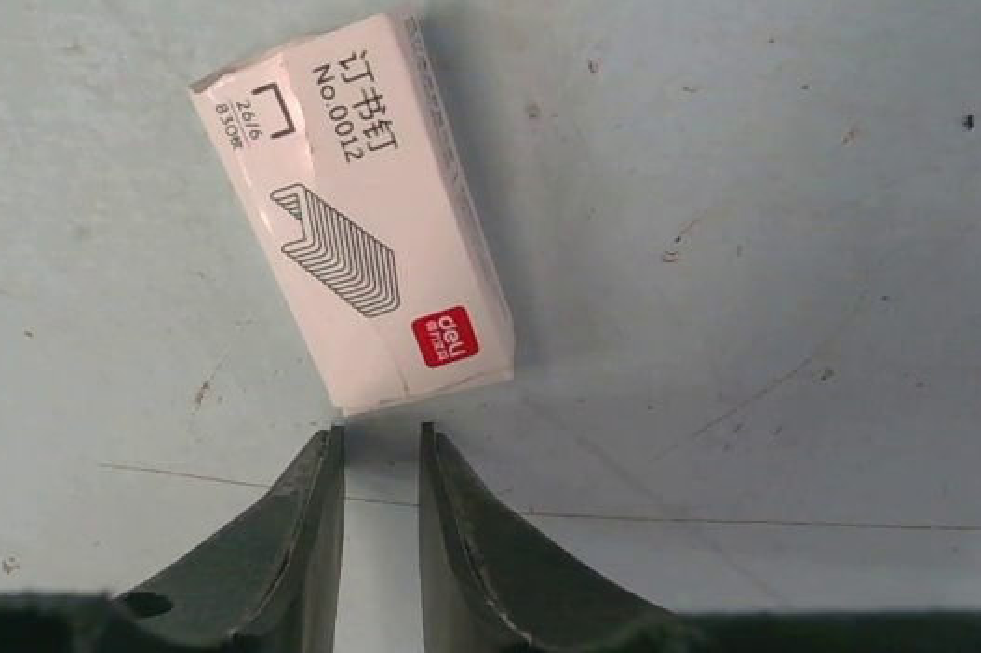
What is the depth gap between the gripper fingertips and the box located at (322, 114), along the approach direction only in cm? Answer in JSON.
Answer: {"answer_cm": 1.2}
